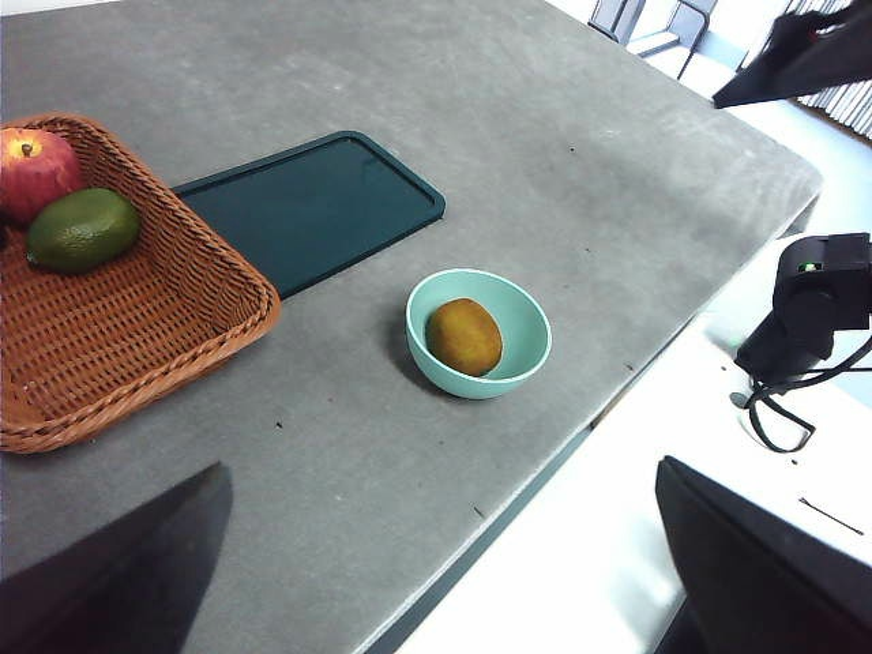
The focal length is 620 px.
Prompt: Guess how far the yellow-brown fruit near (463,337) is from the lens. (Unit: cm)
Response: 50 centimeters

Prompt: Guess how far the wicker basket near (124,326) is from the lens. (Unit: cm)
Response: 47 centimeters

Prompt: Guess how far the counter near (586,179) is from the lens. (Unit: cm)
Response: 78 centimeters

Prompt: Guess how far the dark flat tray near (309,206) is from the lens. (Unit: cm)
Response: 62 centimeters

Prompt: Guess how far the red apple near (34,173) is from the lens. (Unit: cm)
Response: 46 centimeters

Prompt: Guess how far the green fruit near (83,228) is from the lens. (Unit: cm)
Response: 46 centimeters

